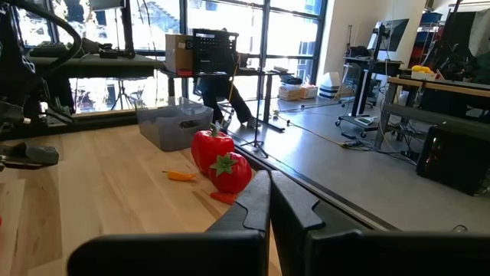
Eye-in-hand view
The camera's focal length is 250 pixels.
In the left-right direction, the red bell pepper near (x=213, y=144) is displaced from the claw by 0.078 m left.
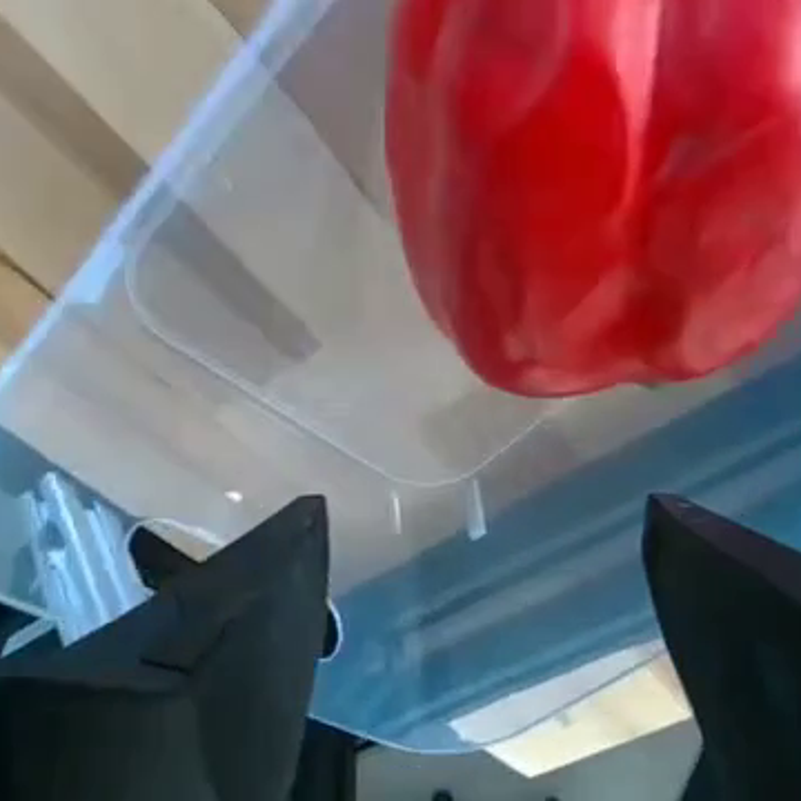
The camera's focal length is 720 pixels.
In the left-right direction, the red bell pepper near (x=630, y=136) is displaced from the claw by 0.015 m right.
